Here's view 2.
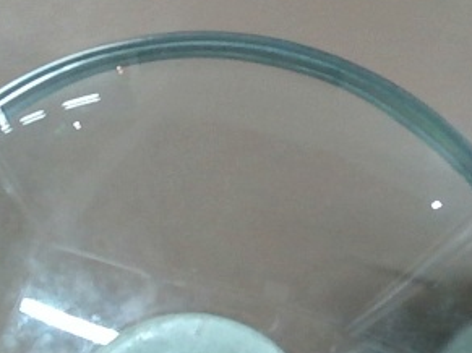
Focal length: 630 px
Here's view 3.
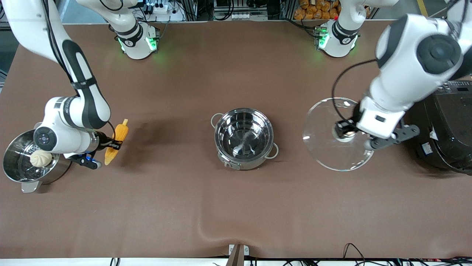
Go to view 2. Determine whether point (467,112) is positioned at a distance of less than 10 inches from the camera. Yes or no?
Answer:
No.
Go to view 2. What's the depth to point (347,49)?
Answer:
19.6 inches.
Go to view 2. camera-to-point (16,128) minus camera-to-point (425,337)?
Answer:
-8.6 inches.
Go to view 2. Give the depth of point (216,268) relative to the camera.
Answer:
18.2 inches.
